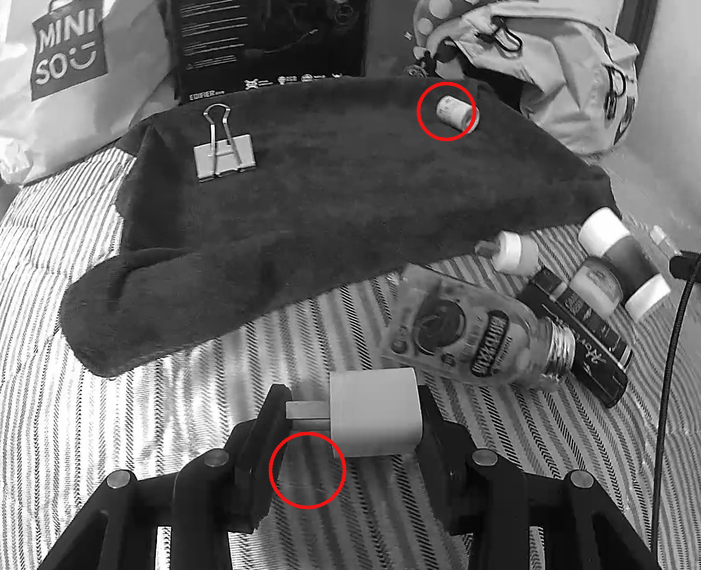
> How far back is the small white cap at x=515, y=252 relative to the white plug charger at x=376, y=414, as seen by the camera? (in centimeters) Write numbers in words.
seven centimetres
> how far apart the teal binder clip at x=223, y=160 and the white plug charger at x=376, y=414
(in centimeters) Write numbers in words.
twenty centimetres
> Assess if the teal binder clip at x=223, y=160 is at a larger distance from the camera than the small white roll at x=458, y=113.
no
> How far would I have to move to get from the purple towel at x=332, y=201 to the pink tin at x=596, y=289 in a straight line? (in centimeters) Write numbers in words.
seventeen centimetres
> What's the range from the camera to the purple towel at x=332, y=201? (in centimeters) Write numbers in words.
twenty centimetres
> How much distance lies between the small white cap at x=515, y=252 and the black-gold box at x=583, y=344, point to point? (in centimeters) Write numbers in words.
six centimetres
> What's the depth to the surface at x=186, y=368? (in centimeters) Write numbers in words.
thirteen centimetres
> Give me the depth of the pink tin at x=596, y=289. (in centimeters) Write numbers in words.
sixteen centimetres
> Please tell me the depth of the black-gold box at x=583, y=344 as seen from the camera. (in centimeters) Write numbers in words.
fourteen centimetres
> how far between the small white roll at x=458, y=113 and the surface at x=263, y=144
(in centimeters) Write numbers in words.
eighteen centimetres
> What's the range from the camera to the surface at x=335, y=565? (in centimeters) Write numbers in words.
nine centimetres
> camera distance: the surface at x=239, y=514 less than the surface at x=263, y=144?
yes
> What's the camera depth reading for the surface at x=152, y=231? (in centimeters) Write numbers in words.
fifteen centimetres
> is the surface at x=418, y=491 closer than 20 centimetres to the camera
yes
